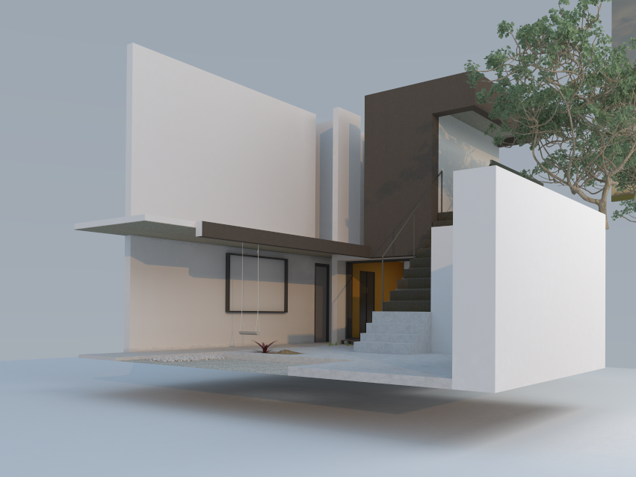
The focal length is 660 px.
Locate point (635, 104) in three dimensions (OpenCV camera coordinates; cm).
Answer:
(572, -240, 1217)

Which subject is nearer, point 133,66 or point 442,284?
point 442,284

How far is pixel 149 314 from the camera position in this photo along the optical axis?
12.6 meters

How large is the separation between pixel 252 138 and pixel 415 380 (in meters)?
9.22

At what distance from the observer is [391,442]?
726 cm

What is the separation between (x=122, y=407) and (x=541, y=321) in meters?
6.13

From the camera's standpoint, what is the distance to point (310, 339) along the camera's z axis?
1642 cm

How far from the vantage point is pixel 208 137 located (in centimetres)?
1416

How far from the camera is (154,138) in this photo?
13032 mm

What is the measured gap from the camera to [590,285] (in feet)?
31.2

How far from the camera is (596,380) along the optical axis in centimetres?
1443

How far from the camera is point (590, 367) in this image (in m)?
9.38

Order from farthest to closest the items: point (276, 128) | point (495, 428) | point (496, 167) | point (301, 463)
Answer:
point (276, 128), point (495, 428), point (496, 167), point (301, 463)

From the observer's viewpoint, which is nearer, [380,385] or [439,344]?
[439,344]

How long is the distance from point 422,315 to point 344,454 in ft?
17.5

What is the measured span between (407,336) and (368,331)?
3.14 feet

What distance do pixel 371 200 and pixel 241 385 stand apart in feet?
17.2

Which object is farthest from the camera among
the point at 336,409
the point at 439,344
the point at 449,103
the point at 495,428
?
the point at 449,103

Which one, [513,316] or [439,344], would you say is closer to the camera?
[513,316]

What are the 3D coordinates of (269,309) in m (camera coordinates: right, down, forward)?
(-1.13, 1.64, 15.27)

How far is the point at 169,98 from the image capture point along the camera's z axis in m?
13.4

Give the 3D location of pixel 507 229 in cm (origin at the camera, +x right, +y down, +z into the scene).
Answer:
(203, -9, 711)

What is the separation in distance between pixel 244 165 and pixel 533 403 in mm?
8034
